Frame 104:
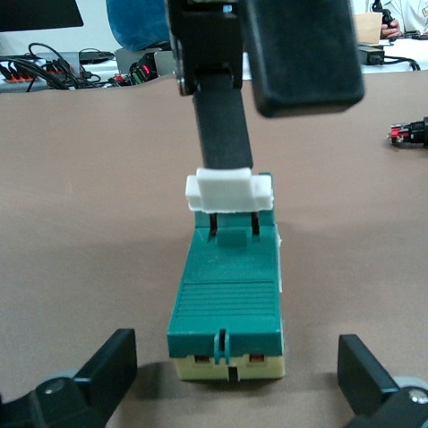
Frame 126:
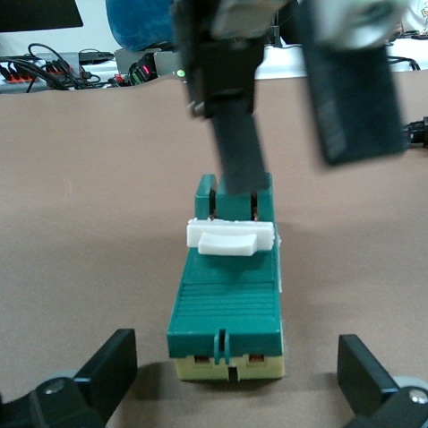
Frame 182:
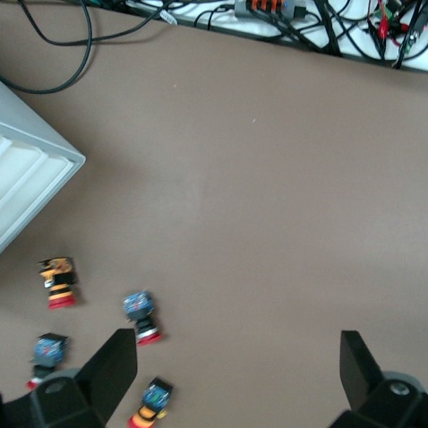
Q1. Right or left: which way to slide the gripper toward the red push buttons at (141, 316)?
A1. I'm going with left.

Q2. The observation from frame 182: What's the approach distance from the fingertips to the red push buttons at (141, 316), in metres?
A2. About 0.345 m.

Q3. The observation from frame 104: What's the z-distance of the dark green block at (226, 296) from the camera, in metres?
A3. 0.141 m.

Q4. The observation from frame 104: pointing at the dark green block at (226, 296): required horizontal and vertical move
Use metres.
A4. About 0.003 m left and 0.033 m up.

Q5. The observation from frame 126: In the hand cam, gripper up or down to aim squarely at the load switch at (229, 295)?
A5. Up from the camera's view.

